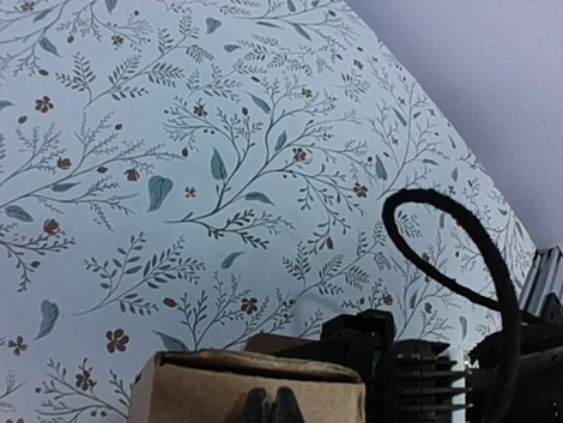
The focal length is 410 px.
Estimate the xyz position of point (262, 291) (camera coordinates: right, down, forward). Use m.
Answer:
(-0.015, 0.064, 0.321)

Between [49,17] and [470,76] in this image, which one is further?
[470,76]

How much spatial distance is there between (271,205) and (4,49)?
0.29 m

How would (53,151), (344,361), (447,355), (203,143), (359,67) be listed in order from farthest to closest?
(359,67)
(203,143)
(53,151)
(344,361)
(447,355)

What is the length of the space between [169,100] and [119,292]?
0.601 ft

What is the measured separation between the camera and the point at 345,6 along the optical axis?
1.937 ft

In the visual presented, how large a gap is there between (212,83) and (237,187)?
0.384ft

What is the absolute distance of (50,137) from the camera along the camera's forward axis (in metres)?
0.29

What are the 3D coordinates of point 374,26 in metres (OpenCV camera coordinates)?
(0.164, -0.320, 0.650)

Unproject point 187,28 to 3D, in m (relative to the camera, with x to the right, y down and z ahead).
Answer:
(-0.102, -0.199, 0.406)

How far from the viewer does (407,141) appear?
1.645 ft

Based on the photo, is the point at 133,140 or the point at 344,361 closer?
the point at 344,361

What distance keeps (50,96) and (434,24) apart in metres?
0.56

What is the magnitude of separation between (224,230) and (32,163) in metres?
0.16

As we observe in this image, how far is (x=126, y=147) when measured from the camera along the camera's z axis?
0.32 metres

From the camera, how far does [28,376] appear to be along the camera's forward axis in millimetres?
214

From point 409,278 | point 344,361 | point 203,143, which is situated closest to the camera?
point 344,361

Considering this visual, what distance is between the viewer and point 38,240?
253 mm

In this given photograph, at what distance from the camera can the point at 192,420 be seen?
0.09 m

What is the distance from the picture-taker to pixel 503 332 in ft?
0.38

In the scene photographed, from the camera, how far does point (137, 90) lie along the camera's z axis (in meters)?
0.34

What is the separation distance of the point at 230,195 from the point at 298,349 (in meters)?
0.18

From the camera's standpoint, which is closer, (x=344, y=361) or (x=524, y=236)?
(x=344, y=361)
